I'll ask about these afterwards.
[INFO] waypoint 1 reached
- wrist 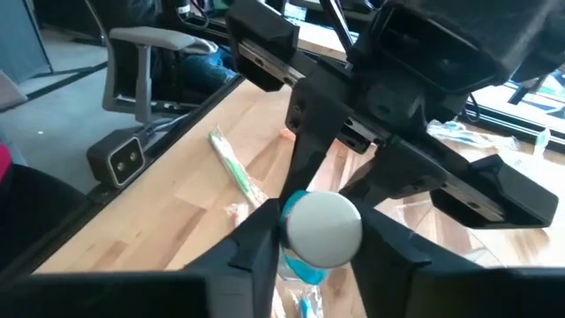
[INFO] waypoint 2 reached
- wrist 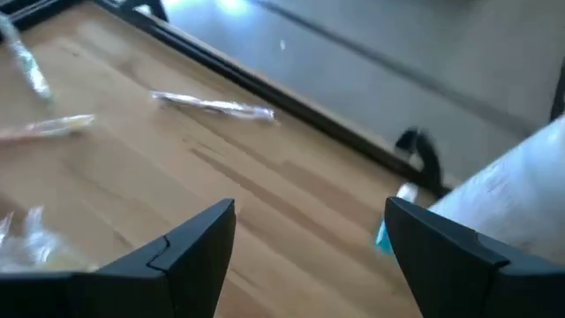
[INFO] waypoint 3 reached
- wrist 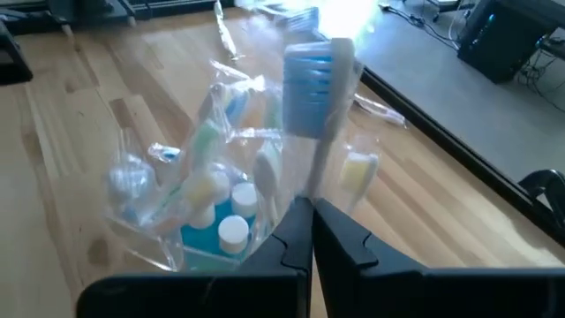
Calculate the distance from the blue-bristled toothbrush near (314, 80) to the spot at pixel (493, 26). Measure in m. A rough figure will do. 2.91 meters
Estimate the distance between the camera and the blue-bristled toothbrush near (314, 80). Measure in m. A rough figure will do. 0.10 meters
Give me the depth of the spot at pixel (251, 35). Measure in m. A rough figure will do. 0.58 meters
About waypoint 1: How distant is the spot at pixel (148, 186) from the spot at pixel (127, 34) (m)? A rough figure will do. 0.76 meters
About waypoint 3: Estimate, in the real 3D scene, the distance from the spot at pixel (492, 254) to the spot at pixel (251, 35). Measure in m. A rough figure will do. 0.55 meters
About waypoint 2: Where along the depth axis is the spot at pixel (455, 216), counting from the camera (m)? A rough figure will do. 0.27 meters
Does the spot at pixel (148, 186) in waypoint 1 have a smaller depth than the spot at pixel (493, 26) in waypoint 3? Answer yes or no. Yes
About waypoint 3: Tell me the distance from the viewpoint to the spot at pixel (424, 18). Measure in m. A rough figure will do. 2.98 meters
